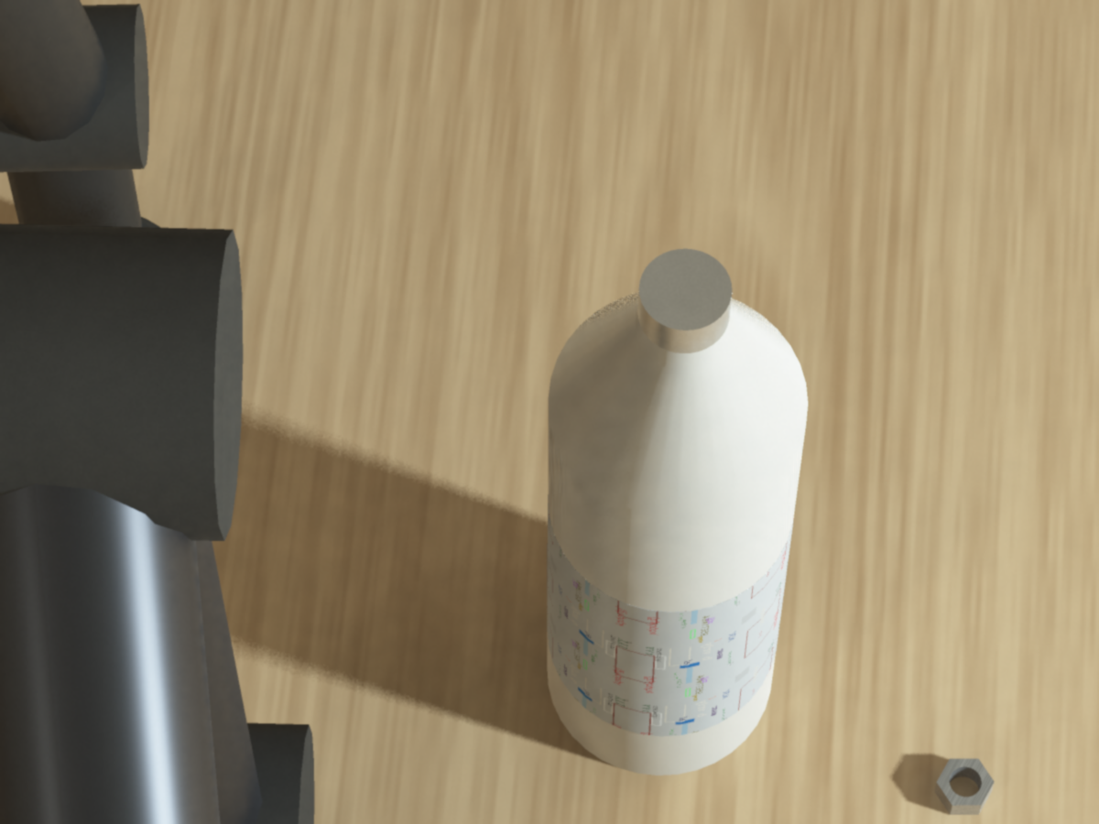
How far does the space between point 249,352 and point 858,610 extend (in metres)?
0.27

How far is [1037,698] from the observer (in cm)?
154.8

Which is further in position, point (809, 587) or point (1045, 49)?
point (1045, 49)

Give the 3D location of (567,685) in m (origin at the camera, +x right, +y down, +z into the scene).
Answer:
(0.007, 0.104, 1.503)

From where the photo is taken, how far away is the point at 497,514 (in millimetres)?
1584

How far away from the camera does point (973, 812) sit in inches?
59.99

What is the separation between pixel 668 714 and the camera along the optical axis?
1.48 metres

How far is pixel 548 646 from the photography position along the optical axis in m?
1.52

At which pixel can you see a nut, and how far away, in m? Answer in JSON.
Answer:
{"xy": [968, 771], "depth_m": 1.527}

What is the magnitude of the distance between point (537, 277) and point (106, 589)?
0.65m

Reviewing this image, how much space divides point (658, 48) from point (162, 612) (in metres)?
0.72

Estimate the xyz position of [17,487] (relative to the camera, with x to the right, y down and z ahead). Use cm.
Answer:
(-13.3, 1.9, 99.3)

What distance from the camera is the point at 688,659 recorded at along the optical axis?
4.703 ft

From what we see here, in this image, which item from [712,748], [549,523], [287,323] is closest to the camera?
[549,523]

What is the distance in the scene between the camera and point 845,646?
1.56m

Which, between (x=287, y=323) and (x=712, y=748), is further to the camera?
(x=287, y=323)

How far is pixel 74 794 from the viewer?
0.99 m

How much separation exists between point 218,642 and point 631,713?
347mm
